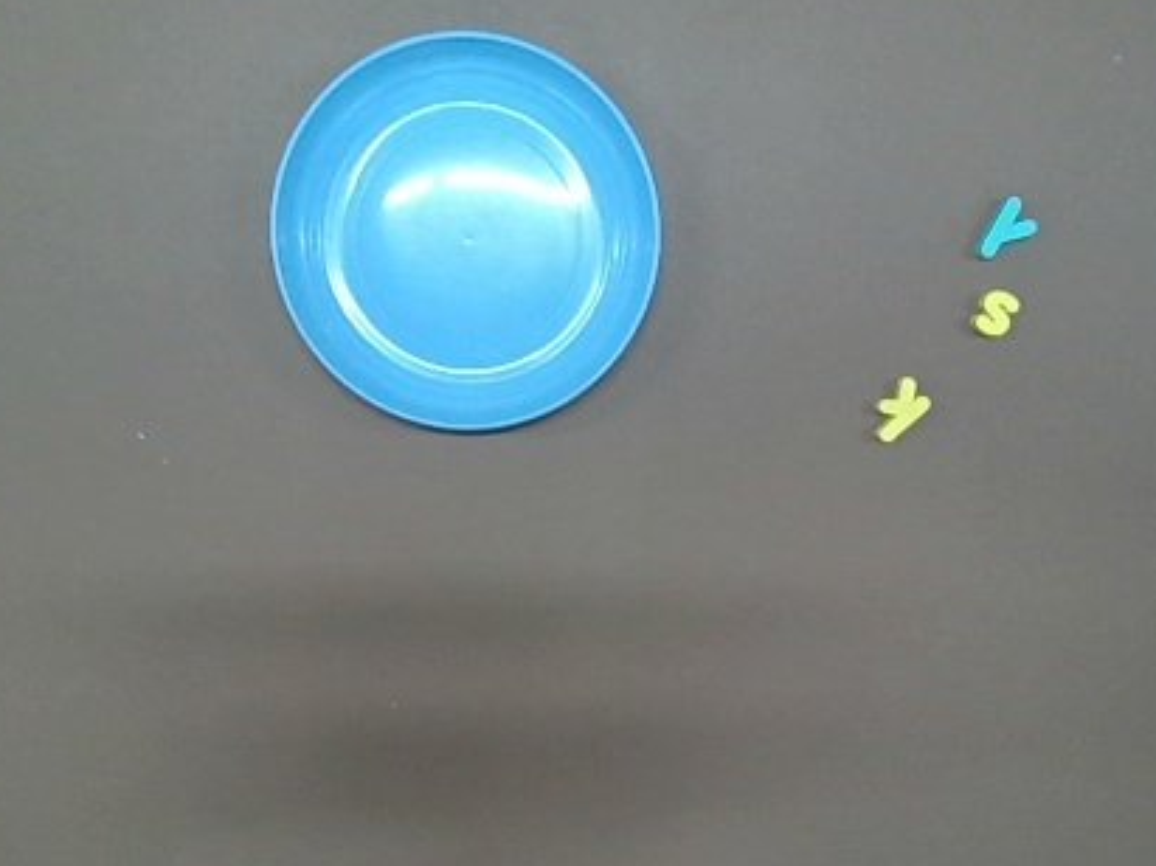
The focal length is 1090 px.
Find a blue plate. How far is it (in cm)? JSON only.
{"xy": [468, 201], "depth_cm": 57.0}
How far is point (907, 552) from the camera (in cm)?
62.1
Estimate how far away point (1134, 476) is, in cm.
61.9
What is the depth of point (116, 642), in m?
0.610
